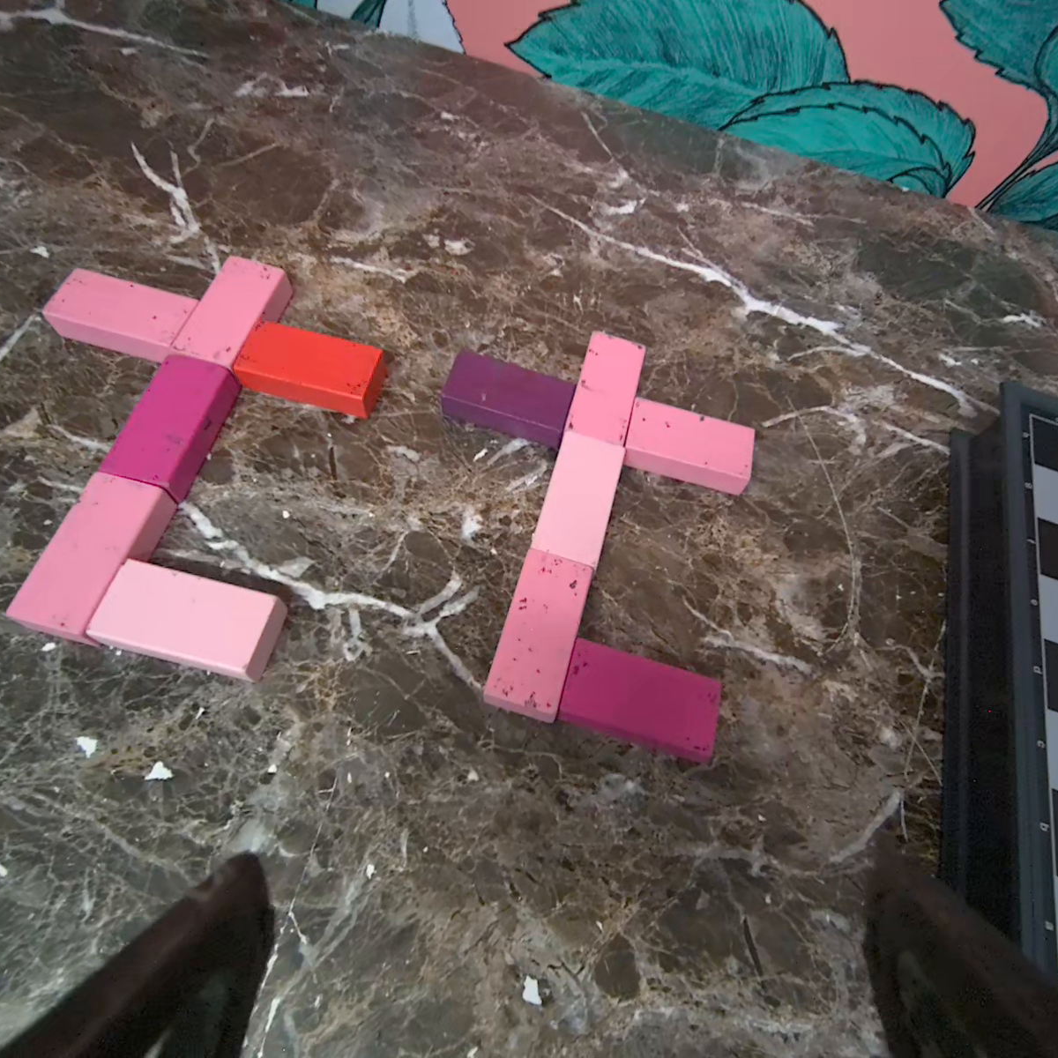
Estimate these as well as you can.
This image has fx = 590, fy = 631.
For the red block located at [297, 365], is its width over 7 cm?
No.
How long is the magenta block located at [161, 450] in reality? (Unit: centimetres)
The real-world length of the magenta block located at [161, 450] comes to approximately 5.9 cm.
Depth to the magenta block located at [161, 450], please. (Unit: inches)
The distance from the camera to the magenta block located at [161, 450] is 9.7 in.
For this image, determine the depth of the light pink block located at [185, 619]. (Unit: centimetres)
From where the picture was taken, the light pink block located at [185, 619] is about 22.2 cm away.
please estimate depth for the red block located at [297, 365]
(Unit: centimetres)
The red block located at [297, 365] is at a depth of 27.3 cm.
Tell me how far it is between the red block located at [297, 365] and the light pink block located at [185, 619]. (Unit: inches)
The real-world distance between the red block located at [297, 365] and the light pink block located at [185, 619] is approximately 4.6 in.
